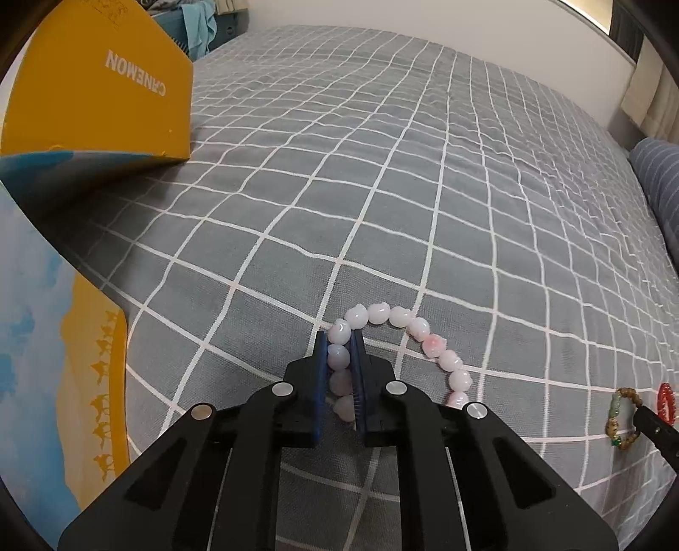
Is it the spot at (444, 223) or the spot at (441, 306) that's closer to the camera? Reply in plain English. The spot at (441, 306) is the nearer one.
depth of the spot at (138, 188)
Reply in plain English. Estimated at 0.188 m.
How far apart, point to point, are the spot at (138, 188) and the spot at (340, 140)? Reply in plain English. Around 0.208 m.
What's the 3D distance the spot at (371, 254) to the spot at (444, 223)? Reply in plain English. I get 0.066 m.
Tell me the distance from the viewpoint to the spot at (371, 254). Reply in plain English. Roughly 0.154 m from the viewpoint.
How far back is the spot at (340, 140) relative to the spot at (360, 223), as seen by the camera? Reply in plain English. I'd say 0.066 m.
